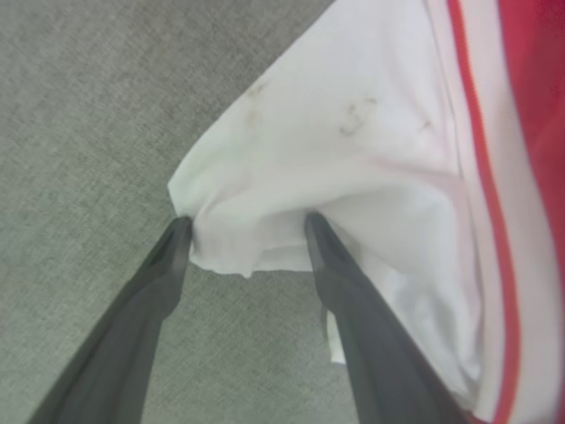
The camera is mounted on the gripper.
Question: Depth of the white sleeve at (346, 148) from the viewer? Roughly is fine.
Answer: I'd estimate 10 cm.

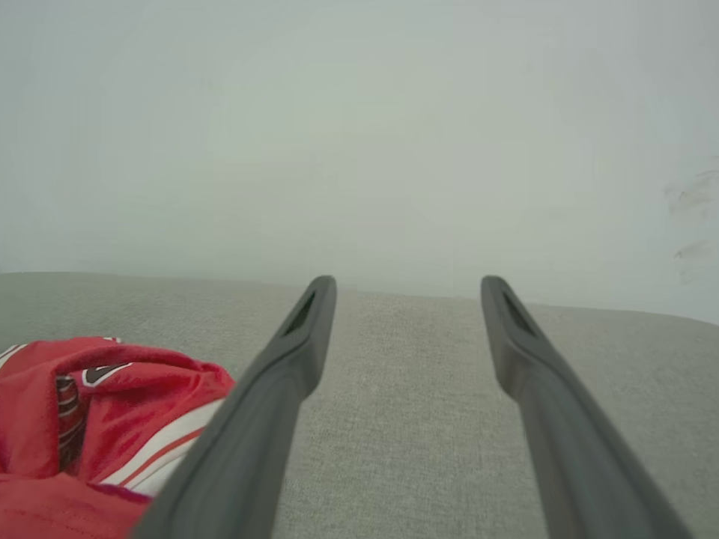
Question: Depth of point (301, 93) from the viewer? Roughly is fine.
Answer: I'd estimate 55 cm.

